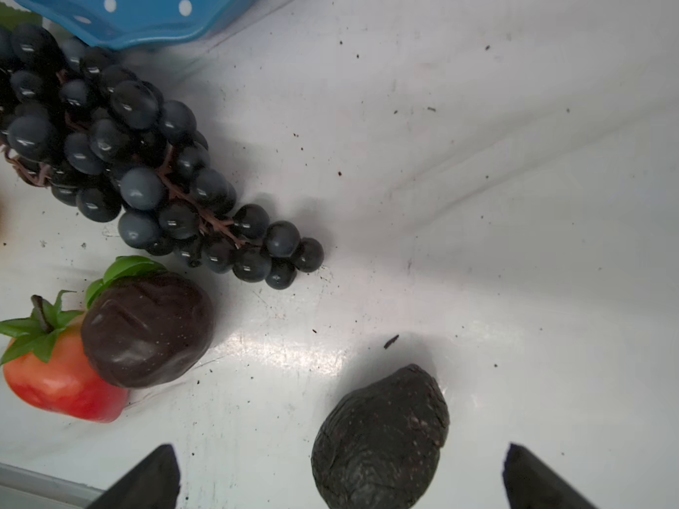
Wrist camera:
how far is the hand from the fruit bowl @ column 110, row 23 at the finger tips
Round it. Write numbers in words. nine inches
